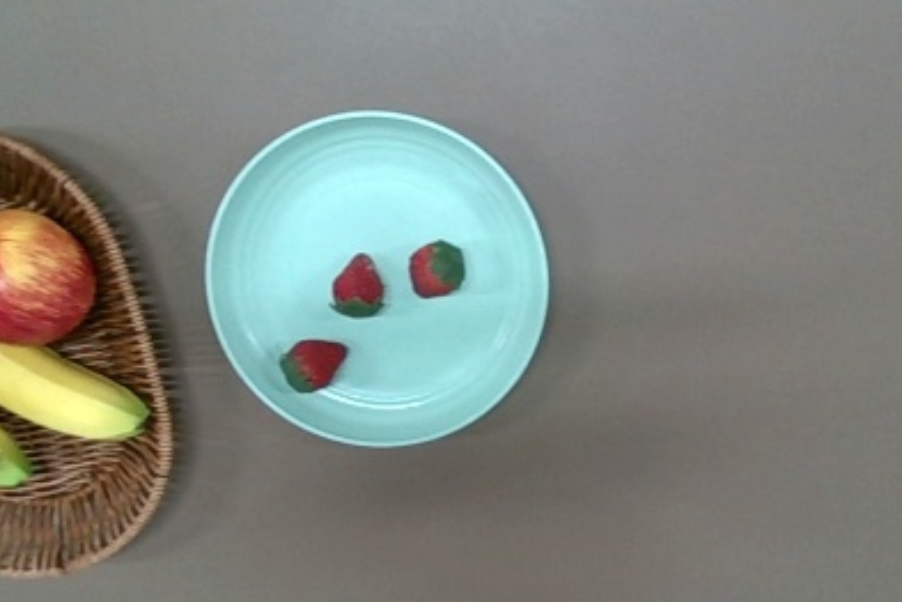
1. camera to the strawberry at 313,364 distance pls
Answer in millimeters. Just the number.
526
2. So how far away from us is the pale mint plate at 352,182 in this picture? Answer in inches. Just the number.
20.5
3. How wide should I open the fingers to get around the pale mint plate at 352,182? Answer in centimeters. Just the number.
19.8
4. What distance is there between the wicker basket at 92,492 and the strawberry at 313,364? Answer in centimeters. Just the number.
17.4
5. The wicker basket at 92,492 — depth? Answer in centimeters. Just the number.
56.3
